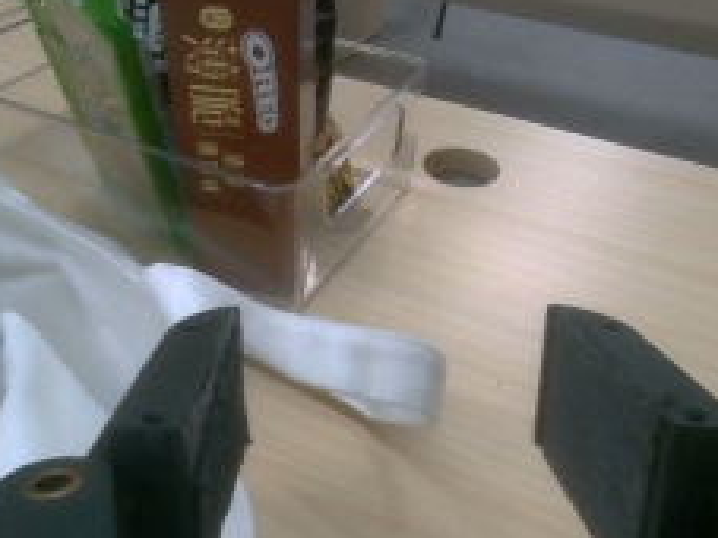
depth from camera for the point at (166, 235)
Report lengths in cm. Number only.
33.9
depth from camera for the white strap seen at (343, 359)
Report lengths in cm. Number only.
20.9
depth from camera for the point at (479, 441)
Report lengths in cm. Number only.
28.5
